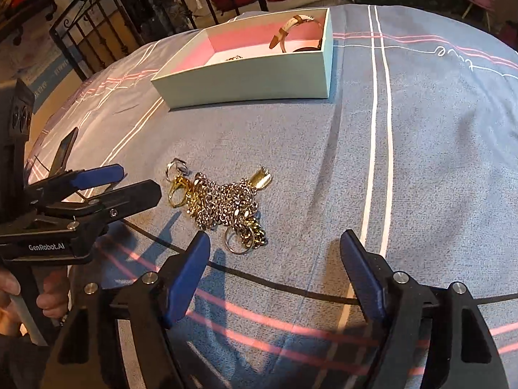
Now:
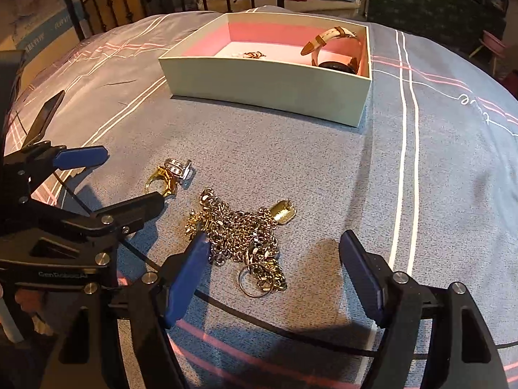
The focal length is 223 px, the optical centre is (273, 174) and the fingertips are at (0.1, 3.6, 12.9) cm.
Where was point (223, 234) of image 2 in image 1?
[213, 204]
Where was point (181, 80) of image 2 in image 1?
[173, 94]
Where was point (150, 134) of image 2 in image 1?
[154, 145]
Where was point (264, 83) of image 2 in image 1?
[238, 80]
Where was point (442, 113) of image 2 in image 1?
[415, 67]
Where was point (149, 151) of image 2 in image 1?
[155, 157]
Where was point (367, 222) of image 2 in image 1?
[339, 176]
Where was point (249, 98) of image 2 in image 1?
[232, 95]
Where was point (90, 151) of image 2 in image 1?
[107, 169]
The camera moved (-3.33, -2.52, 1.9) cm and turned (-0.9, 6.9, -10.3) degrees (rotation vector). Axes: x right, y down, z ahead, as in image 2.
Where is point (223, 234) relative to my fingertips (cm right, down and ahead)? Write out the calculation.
Match in image 1: (213, 204)
Lens distortion: small
With the camera's turn undone = (213, 204) rotated by (0.9, -6.9, 10.3) degrees = (179, 188)
Shift in y = 188 - 234 = -46 px
Pixels from centre = 188 - 174 = 14 px
Depth = (focal length × move down - pixels from centre × move ahead) / shift = (223 × (-2.52) - 14 × 1.9) / (-46) = (-561.96 - 26.6) / (-46) = -588.56 / (-46) = 12.8 cm
Right of the camera ≈ -3.0 cm
Down from the camera ≈ 3.6 cm
Offset = (right, down, depth) - fingertips = (-3.0, 3.6, 12.8) - (0.1, 3.6, 12.9) = (-3.1, 0.0, -0.1) cm
Between the fingers? maybe
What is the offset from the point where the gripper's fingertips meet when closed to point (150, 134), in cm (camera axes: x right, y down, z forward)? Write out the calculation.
Match in image 1: (154, 145)
Lens distortion: significant, but it mostly cancels in the depth
With the camera's turn undone = (154, 145) rotated by (0.9, -6.9, 10.3) degrees = (125, 114)
Shift in x = 125 - 150 = -25 px
Pixels from centre = 125 - 273 = -148 px
Depth = (focal length × move right - pixels from centre × move ahead) / shift = (223 × (-3.33) - (-148) × 1.9) / (-25) = (-742.59 - (-281.2)) / (-25) = -461.39 / (-25) = 18.5 cm
Right of the camera ≈ -11.7 cm
Down from the camera ≈ -3.8 cm
Offset = (right, down, depth) - fingertips = (-11.7, -3.8, 18.5) - (0.1, 3.6, 12.9) = (-11.8, -7.4, 5.6) cm
Between the fingers? no
